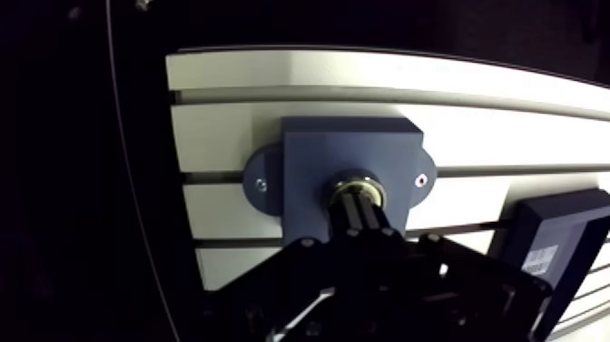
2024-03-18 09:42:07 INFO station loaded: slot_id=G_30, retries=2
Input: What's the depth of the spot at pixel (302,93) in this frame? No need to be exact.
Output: roughly 19 cm
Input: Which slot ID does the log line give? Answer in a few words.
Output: The slot ID is G_30
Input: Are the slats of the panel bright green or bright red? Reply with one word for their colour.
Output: White
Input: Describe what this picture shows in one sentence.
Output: A black gripper is at a round metal fitting on a dark blue block mounted on a white slatted panel, with another dark blue object to the right.
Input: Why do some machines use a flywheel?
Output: A flywheel stores rotational energy and helps keep the machine's speed steady.
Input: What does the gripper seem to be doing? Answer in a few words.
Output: Working on a round metal fitting
